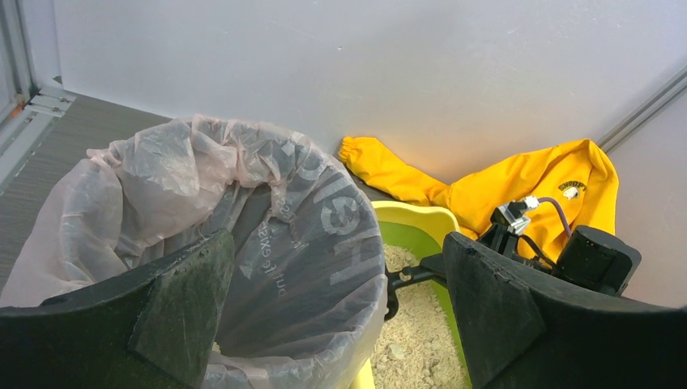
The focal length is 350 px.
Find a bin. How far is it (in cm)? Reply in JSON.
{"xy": [206, 174], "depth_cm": 28.1}
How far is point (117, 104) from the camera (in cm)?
62.8
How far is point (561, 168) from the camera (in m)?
0.714
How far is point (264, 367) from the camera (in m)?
0.190
